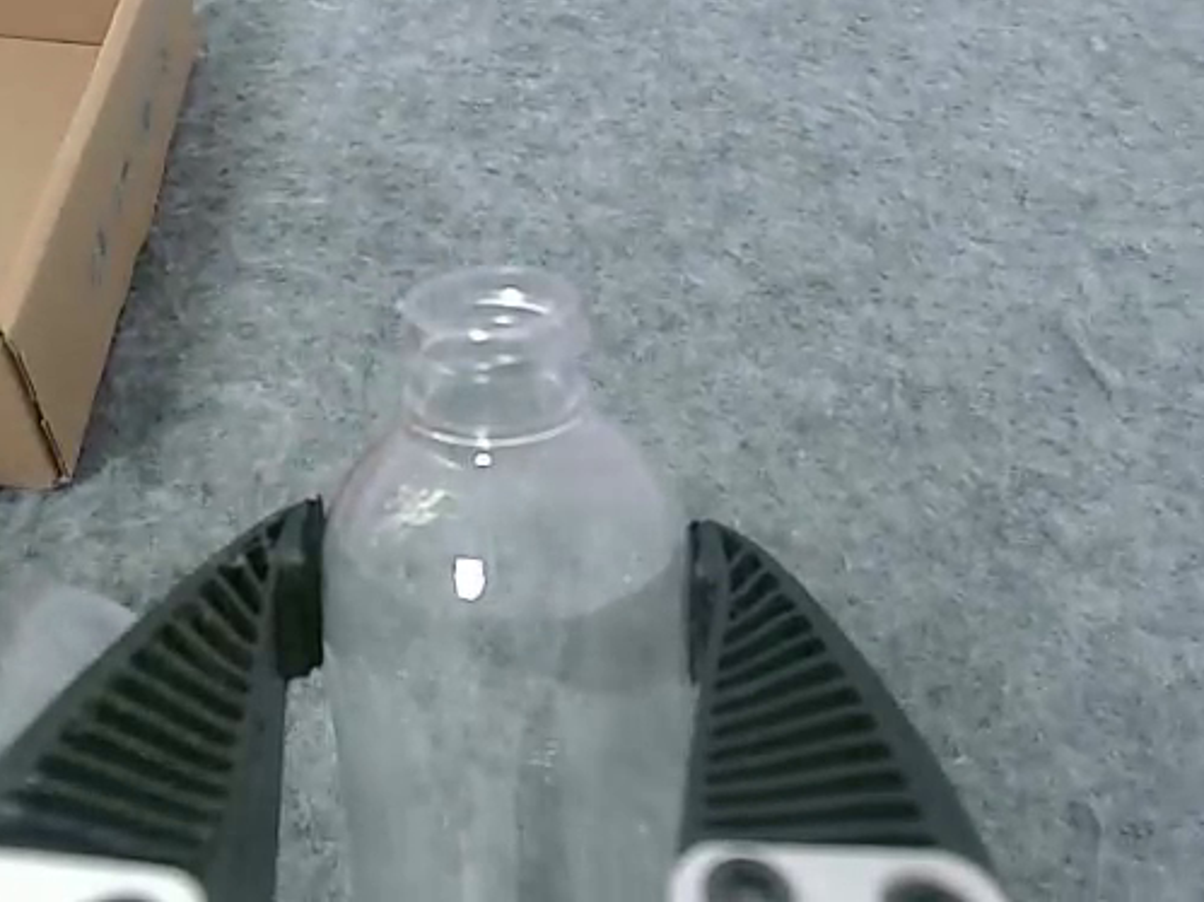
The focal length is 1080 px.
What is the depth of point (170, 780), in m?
0.09
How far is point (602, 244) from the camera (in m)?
0.30
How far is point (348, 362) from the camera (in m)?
0.27
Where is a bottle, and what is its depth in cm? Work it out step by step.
Pixel: (507, 541)
Edges: (327, 591), (684, 581)
Size in the image = √((684 - 327)² + (591 - 581)²) = 357 px
Real size ≈ 4.2 cm
Depth = focal length · real size / size in the image = 1080 · 4.2 / 357 = 12.7 cm
